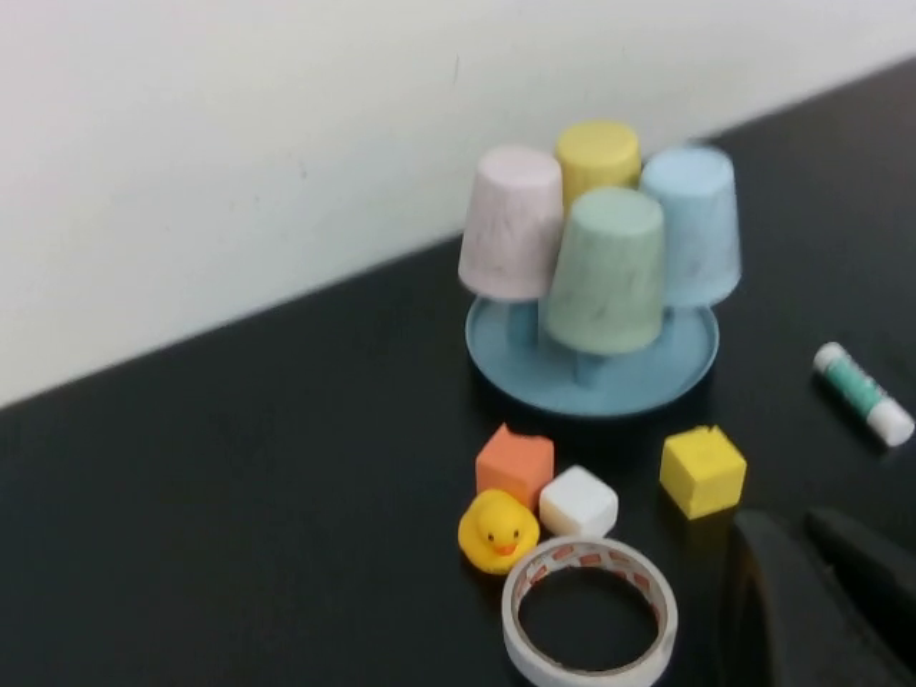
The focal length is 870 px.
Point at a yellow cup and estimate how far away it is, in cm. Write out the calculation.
Pixel: (596, 150)
Endpoints: (561, 169), (638, 157)
Span in the image = sqrt((638 - 561)**2 + (169 - 157)**2) = 78 px
True span ~ 5.7 cm
Distance = focal length * true span / span in the image = 870 * 5.7 / 78 = 63.6 cm
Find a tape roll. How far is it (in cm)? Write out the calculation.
Pixel: (564, 551)
Endpoints: (501, 611), (676, 611)
Span in the image = 676 - 501 = 175 px
True span ~ 9.2 cm
Distance = focal length * true span / span in the image = 870 * 9.2 / 175 = 45.7 cm
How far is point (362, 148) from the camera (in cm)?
73.3
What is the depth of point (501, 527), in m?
0.491
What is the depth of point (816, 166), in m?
0.906
